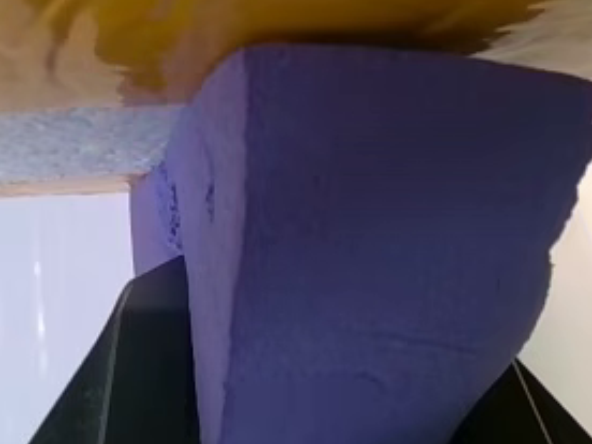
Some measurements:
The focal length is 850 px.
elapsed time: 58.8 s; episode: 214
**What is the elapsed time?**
The elapsed time is 58.8 s.

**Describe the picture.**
A close-up shows a large purple block with a rough right edge between dark gripper fingers, with a glossy amber-brown surface along the top.

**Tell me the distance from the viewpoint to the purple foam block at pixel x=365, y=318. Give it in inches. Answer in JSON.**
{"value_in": 2.4}

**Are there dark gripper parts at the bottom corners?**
Yes, on both sides.

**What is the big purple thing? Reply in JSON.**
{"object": "foam-like block"}

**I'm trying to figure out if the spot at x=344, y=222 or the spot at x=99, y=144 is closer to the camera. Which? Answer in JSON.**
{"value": "spot at x=344, y=222"}

